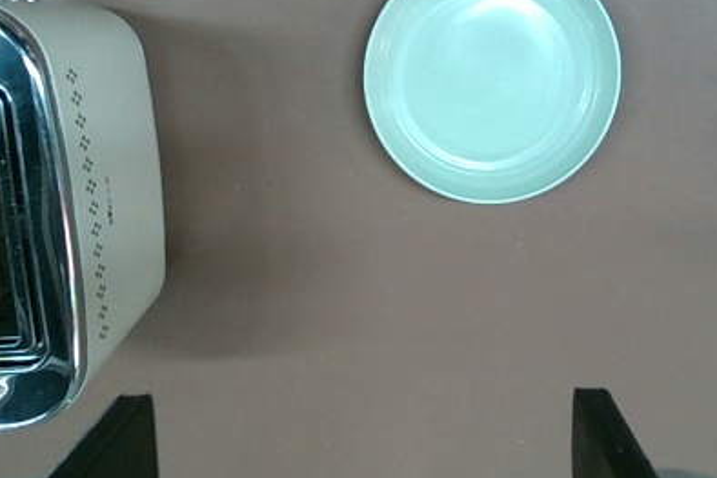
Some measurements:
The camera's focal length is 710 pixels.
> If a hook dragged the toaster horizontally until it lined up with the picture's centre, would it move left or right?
right
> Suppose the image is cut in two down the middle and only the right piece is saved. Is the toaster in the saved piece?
no
